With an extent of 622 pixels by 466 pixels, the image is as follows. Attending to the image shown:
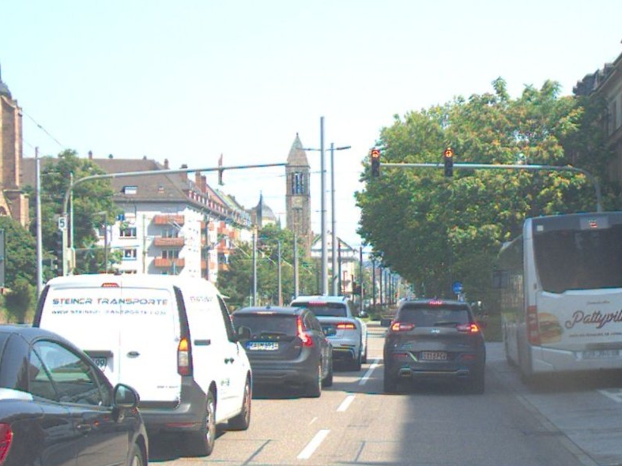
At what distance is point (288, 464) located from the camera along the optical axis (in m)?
12.4

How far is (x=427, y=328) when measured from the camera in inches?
874

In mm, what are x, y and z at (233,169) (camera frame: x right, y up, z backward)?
(-2369, 1863, -39842)

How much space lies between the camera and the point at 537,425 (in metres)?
16.5

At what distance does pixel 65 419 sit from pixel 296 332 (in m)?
15.1

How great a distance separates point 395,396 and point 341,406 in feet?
6.90

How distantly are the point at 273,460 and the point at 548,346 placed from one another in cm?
1050

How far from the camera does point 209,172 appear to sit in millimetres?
40273

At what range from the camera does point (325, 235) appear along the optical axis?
6132 cm

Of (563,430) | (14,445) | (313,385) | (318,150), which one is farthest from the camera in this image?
(318,150)

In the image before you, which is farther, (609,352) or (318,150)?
(318,150)

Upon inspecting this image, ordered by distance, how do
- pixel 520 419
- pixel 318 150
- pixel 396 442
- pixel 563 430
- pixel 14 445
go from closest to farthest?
pixel 14 445 < pixel 396 442 < pixel 563 430 < pixel 520 419 < pixel 318 150

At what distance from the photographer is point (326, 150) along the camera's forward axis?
6164 cm

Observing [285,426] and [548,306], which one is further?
[548,306]

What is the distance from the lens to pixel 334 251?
2800 inches

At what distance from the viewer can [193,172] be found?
40.0m

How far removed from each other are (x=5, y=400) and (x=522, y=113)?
74.7 m

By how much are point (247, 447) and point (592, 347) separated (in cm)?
994

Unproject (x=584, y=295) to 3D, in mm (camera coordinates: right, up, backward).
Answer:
(4805, -1038, -22139)

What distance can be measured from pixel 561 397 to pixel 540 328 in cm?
173

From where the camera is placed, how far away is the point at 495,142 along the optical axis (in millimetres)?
78993

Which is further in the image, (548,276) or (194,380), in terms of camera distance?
(548,276)

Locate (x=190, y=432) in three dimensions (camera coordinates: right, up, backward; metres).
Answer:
(-1.19, -1.89, -12.71)
